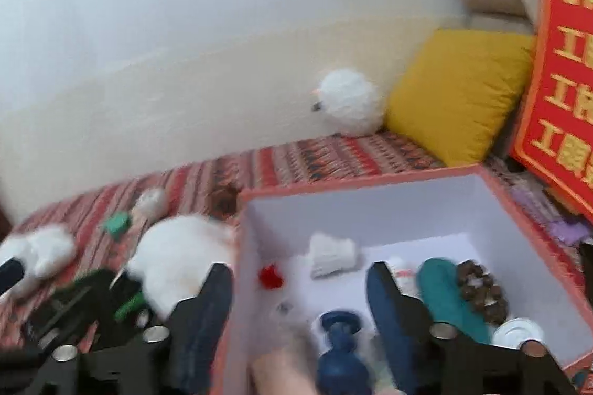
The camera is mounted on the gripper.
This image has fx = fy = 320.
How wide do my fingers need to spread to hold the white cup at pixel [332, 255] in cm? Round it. 7 cm.
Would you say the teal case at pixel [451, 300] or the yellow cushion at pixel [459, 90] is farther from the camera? The yellow cushion.
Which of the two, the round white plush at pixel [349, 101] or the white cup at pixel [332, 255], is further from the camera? The round white plush.
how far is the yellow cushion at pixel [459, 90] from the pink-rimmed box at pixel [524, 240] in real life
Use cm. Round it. 44 cm.
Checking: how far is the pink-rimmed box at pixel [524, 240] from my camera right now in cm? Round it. 29 cm.
